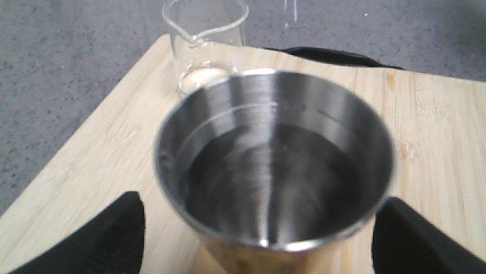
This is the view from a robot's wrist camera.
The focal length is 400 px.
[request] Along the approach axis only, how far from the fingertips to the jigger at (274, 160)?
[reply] 0.011 metres
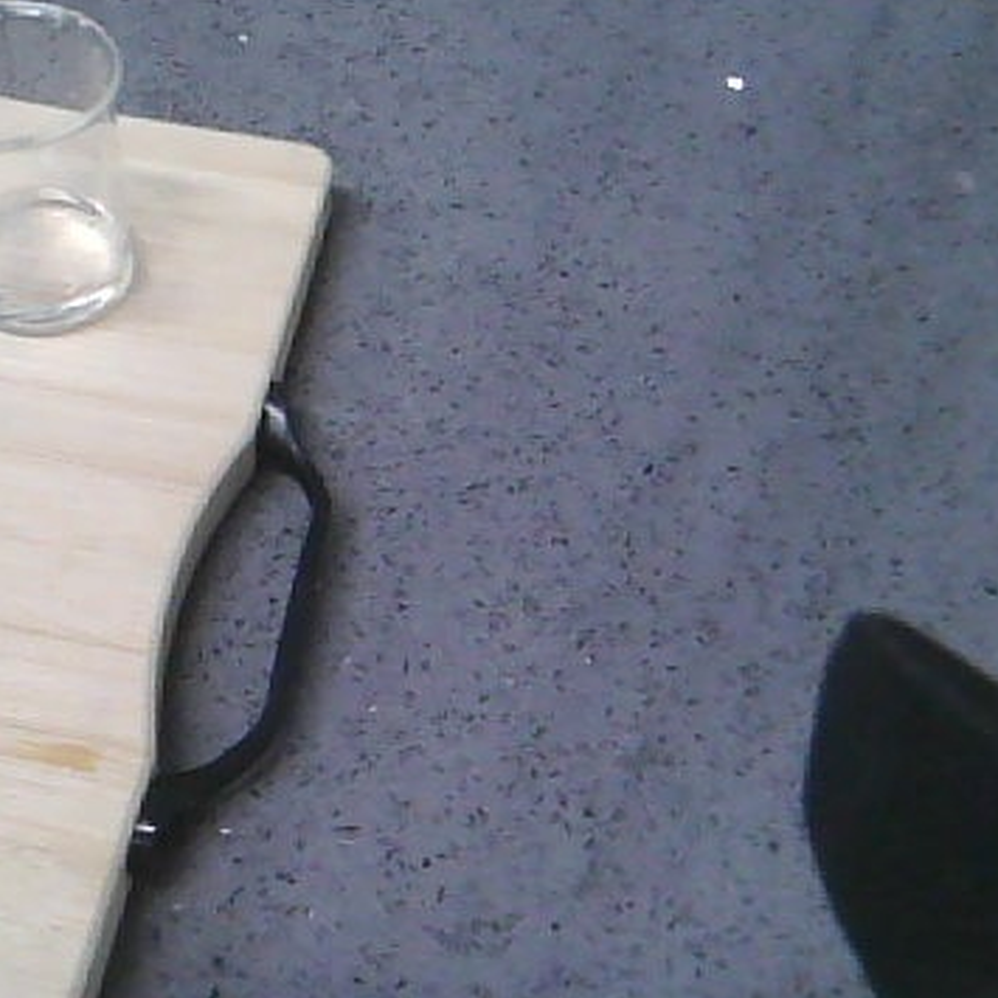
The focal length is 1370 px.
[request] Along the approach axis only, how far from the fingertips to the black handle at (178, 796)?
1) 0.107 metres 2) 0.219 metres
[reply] 1) 0.107 metres
